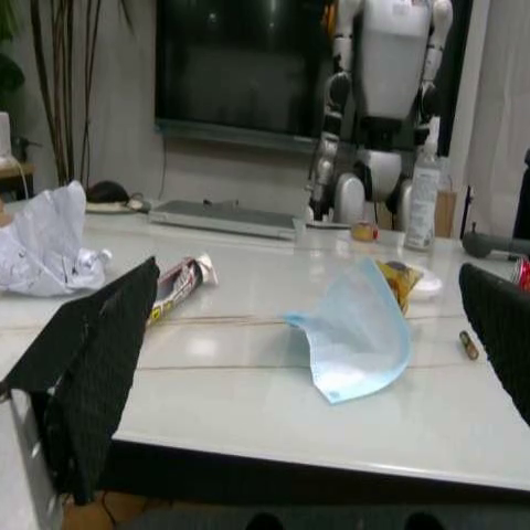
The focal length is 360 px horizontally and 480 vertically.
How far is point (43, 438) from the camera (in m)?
0.071
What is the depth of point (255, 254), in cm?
63.3
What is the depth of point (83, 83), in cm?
243.6
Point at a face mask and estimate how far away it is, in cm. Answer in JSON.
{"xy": [358, 331], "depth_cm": 34.4}
